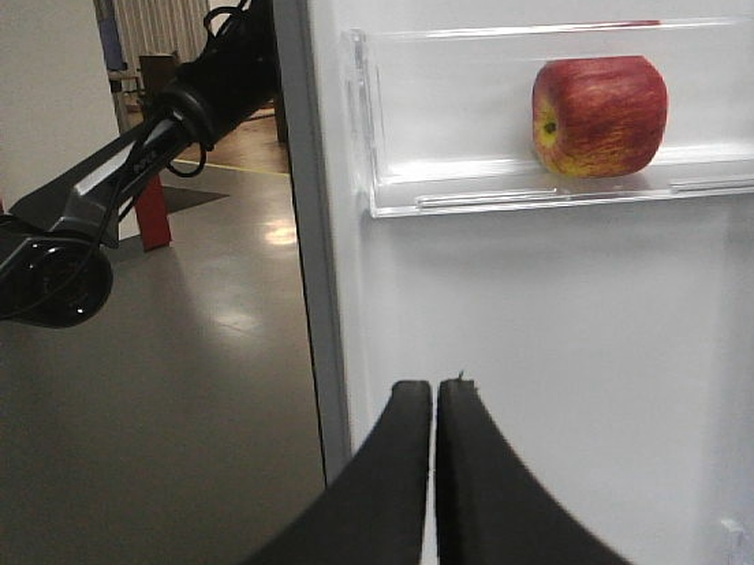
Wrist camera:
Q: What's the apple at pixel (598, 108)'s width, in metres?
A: 0.073
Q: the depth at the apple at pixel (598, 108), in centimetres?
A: 36.7
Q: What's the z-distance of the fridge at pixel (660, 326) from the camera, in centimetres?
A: 49.4
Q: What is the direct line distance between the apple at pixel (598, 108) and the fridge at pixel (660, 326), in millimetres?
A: 197
